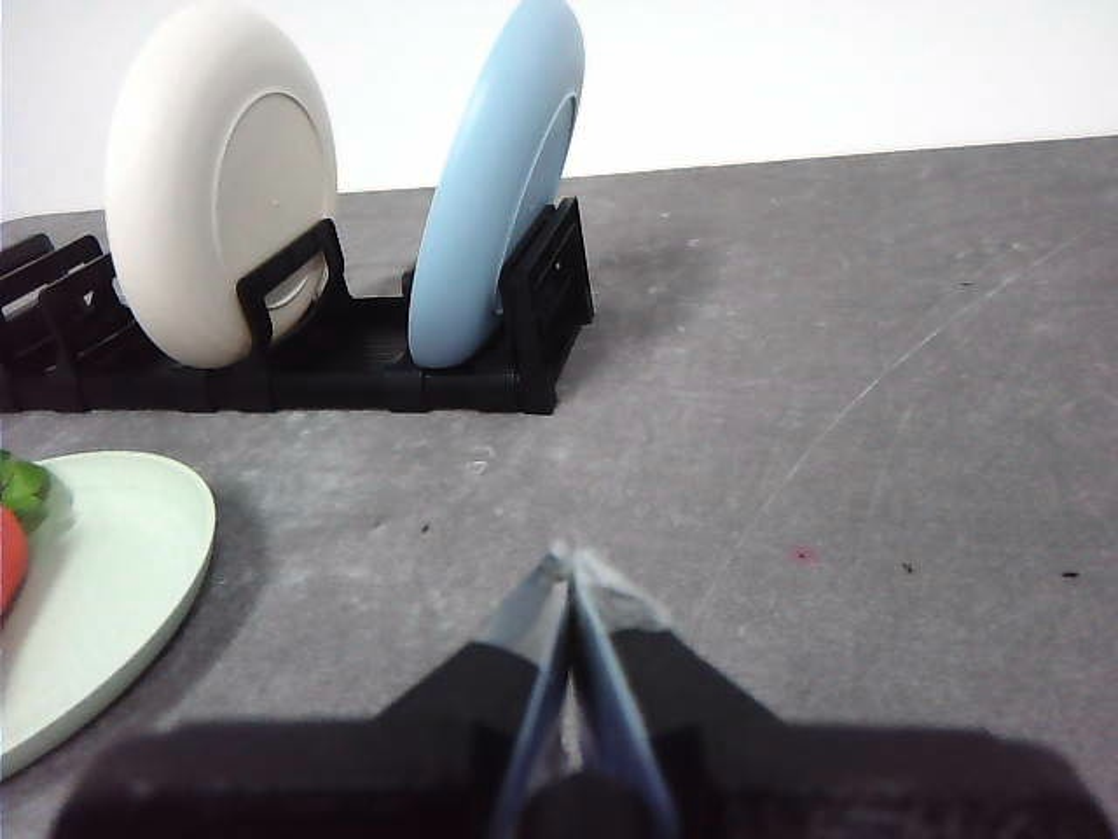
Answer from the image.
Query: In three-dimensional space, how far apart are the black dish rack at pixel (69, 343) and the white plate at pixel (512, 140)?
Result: 33.1cm
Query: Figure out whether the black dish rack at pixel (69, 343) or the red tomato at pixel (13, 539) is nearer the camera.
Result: The red tomato
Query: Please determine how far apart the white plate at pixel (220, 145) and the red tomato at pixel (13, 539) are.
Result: 20.3cm
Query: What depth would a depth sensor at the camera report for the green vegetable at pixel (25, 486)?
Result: 37.0cm
